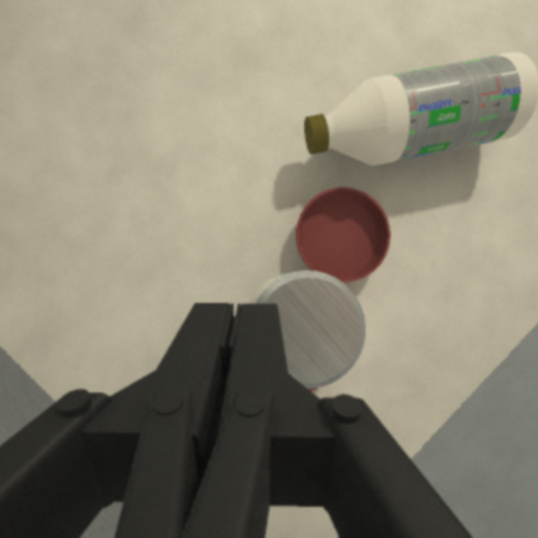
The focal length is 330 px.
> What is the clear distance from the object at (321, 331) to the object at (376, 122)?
about 0.10 metres
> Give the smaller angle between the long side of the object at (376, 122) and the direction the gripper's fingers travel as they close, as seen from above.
about 13°
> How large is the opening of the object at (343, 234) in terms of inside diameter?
about 0.08 metres
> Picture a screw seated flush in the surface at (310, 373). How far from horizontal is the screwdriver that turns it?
about 90°
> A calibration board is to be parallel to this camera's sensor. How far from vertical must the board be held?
about 87°
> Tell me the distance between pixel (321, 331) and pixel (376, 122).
about 0.17 metres
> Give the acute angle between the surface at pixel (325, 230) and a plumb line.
about 90°
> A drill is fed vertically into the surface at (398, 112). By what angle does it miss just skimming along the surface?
about 75°
